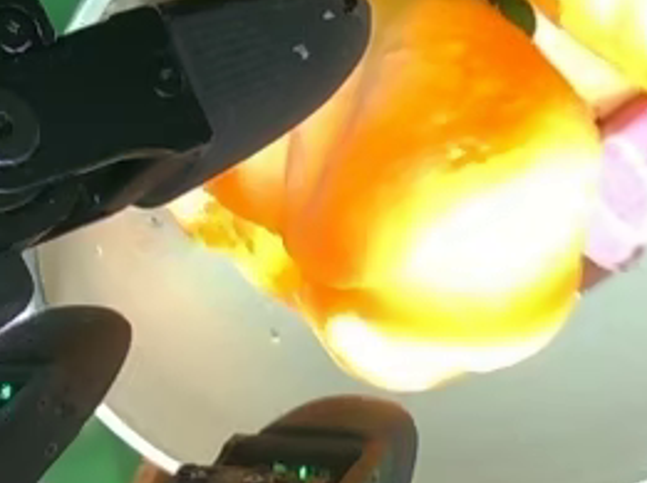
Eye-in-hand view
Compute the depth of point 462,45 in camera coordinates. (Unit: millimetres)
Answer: That's 177 mm.
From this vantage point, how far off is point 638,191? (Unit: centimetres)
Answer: Maybe 22.7 cm.
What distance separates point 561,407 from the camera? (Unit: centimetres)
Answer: Maybe 27.5 cm.
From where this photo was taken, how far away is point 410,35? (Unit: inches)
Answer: 7.0 in.
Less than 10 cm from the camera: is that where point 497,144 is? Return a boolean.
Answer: false
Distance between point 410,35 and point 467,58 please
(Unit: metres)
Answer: Around 0.011 m, point to point.
